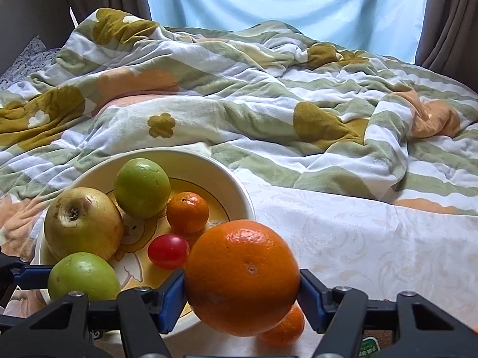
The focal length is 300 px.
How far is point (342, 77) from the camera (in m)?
0.82
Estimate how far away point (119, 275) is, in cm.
23.4
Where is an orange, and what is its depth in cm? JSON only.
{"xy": [241, 271], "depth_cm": 11.3}
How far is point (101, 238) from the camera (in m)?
0.21
